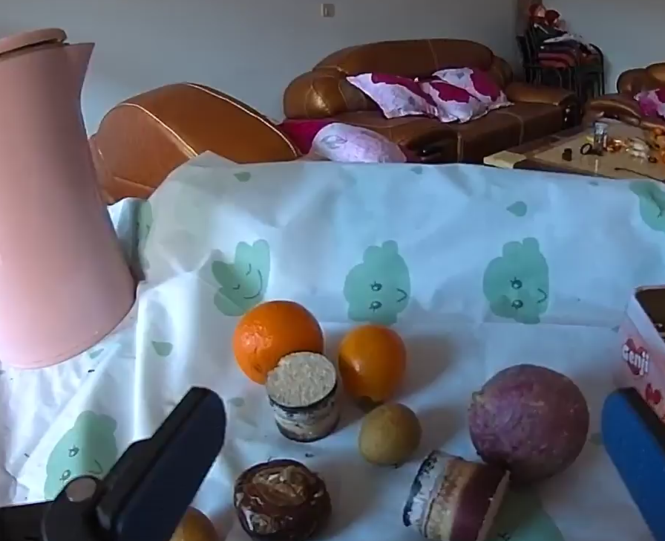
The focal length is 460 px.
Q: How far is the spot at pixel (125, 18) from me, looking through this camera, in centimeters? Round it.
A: 184
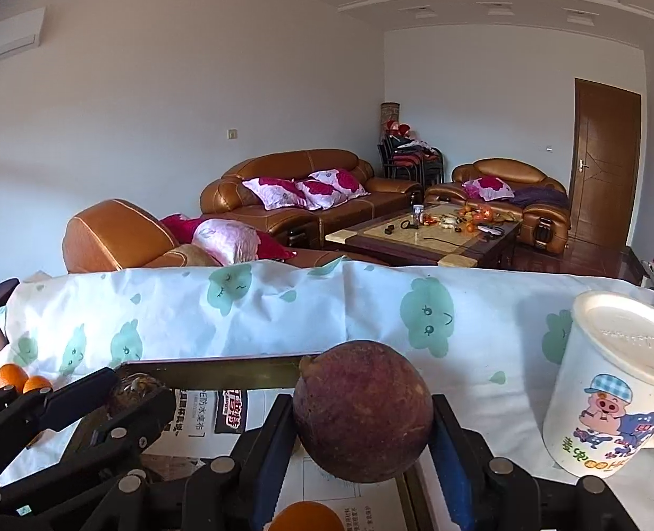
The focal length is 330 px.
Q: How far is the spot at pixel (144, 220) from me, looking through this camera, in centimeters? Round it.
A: 118
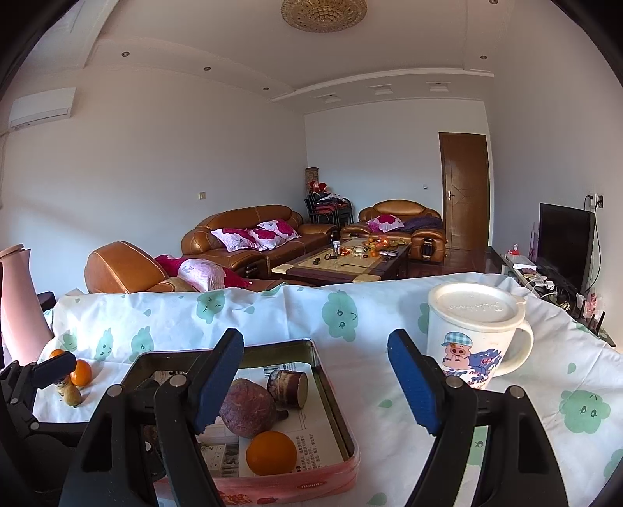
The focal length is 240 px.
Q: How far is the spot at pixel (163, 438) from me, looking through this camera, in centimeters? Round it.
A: 5
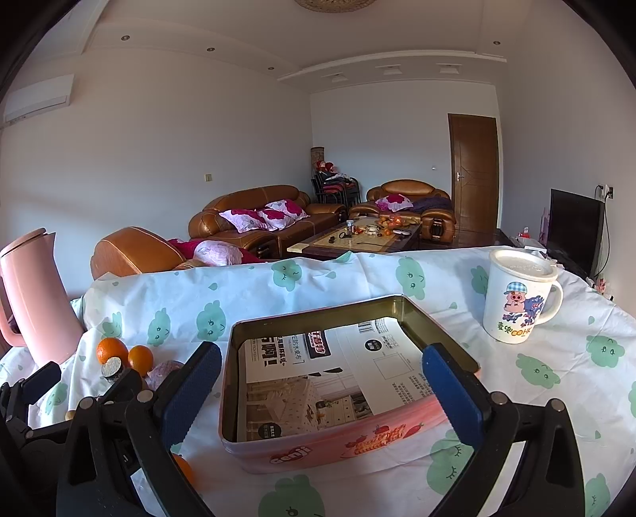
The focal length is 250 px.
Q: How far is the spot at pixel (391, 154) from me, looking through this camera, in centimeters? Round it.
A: 386
